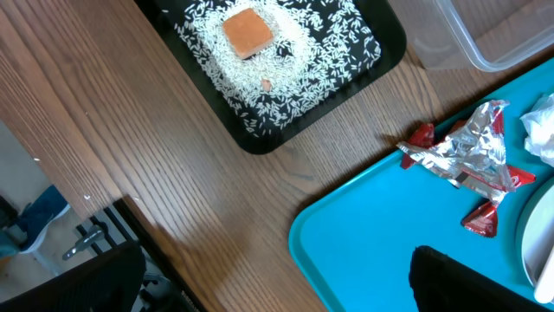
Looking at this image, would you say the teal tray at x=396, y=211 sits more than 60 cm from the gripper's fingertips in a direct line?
No

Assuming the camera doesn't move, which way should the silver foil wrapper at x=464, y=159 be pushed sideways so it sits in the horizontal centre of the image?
Left

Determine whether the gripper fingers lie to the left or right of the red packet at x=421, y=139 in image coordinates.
Left

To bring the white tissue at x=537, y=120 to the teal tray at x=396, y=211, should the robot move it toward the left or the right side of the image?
Left

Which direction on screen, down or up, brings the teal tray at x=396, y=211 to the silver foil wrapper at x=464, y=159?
Up

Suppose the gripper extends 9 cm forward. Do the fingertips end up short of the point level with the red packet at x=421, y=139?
Yes

